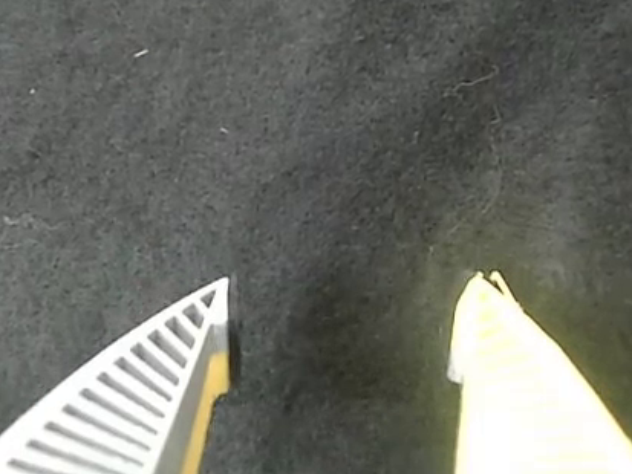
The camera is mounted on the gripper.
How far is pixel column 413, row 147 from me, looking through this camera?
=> Maybe 143 millimetres.
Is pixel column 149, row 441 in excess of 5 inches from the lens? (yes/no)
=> No.
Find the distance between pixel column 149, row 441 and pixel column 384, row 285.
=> ~65 millimetres
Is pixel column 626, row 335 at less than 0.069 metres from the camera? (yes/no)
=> No.
